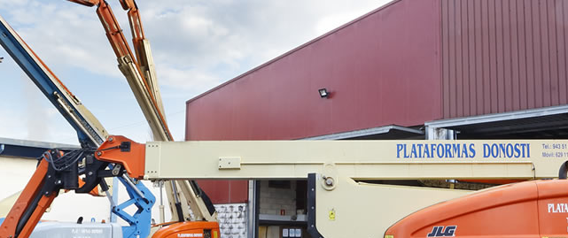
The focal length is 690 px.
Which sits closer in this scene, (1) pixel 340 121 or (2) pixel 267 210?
(1) pixel 340 121

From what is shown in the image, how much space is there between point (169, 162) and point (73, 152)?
1.23m

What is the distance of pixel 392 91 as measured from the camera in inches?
625

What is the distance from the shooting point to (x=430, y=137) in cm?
1480

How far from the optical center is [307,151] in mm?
7251

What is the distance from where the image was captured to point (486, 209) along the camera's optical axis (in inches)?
237

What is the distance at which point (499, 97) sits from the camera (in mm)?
13652

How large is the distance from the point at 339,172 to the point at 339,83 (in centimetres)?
1063

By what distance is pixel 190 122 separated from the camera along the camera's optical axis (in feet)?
83.9

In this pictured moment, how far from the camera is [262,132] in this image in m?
20.6

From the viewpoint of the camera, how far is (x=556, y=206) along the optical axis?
5.84m

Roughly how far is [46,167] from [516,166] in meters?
5.20

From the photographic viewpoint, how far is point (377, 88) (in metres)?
16.3

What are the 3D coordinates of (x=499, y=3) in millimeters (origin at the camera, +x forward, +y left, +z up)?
(13864, -4448, 2413)

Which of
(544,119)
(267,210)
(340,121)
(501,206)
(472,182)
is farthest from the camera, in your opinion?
(267,210)

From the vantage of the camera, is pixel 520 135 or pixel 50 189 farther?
pixel 520 135

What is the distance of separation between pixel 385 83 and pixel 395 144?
9094 mm

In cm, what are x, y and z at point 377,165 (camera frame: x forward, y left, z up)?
(710, -98, -49)

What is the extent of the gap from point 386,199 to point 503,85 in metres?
7.85

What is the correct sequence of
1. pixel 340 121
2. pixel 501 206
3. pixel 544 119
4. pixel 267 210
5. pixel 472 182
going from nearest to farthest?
1. pixel 501 206
2. pixel 472 182
3. pixel 544 119
4. pixel 340 121
5. pixel 267 210

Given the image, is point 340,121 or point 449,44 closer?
point 449,44

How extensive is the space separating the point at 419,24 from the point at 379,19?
143cm

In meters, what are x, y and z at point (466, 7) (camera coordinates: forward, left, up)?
(14.39, -3.89, 2.39)
